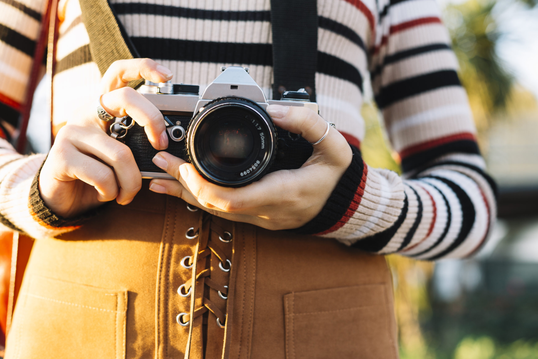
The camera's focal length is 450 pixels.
depth reading for the camera lens = 33 centimetres
the vintage film camera camera distance = 32 centimetres
the spot at pixel (110, 102) compared to the spot at pixel (466, 121), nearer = The spot at pixel (110, 102)
distance from camera to the sweater cuff at (340, 200) = 33 centimetres
camera-to-spot at pixel (193, 72) distance = 36 centimetres
the spot at pixel (291, 35) camera range = 36 centimetres
